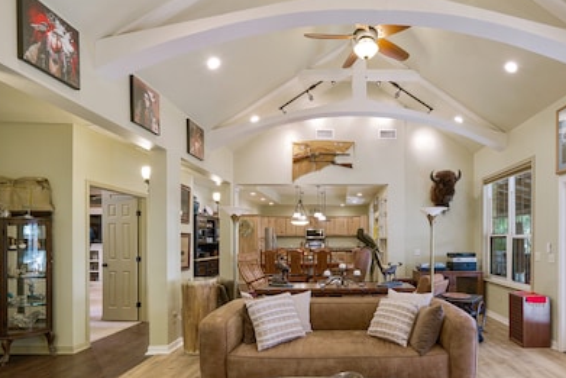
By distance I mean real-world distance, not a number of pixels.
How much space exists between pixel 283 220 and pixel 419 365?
8600mm

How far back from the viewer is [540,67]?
3592mm

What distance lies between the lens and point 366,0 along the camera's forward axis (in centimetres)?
285

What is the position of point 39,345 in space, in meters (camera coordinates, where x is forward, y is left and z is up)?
(4.46, 2.78, -1.89)

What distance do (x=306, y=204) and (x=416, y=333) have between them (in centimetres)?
880

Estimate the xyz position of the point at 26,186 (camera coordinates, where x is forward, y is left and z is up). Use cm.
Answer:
(466, 285, -4)

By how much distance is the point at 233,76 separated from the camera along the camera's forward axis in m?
4.81

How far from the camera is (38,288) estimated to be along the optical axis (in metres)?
4.53

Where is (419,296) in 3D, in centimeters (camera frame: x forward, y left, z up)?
(292, -129, -101)

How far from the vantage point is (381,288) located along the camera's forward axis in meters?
4.11

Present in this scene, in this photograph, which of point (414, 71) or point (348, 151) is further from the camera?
point (348, 151)

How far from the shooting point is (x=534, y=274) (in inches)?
155

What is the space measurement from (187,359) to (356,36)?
152 inches

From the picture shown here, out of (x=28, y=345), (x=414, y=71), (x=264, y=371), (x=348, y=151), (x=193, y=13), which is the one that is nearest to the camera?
(x=264, y=371)

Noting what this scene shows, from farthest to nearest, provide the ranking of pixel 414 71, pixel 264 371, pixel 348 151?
pixel 348 151, pixel 414 71, pixel 264 371

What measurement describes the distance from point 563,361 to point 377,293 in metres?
2.20

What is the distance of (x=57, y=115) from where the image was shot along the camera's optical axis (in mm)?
4480

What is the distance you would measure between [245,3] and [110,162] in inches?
112

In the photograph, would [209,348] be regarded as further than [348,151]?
No

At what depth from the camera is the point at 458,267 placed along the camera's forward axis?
539 centimetres

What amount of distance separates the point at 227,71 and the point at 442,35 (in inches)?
109

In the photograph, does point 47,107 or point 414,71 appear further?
point 414,71

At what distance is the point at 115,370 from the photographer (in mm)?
3721
